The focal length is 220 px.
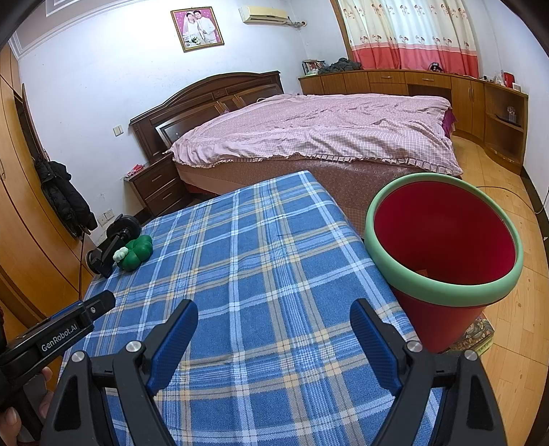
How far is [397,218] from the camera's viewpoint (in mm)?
333

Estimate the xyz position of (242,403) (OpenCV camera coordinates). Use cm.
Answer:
(-2.8, 16.1, 14.9)

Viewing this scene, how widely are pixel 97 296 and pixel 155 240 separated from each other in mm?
313

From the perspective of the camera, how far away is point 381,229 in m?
0.313

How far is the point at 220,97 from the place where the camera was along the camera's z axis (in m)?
2.199

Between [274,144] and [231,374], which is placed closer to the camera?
[231,374]

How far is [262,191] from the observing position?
46.4 cm

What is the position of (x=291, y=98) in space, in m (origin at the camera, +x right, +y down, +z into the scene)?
(0.200, -1.494, 2.348)

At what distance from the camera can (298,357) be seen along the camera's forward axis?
6.95 inches

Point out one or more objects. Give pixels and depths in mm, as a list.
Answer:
- holder (112, 244): 398 mm

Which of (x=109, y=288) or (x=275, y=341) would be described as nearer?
(x=275, y=341)

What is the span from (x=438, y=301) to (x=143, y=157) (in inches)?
91.12

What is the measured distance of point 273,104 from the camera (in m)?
2.171

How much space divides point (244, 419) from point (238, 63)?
307.8 centimetres

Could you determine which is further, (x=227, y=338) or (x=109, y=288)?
(x=109, y=288)

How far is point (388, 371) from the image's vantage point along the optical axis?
0.198 feet

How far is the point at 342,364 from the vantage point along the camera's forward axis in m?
0.158

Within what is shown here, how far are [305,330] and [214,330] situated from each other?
104 millimetres
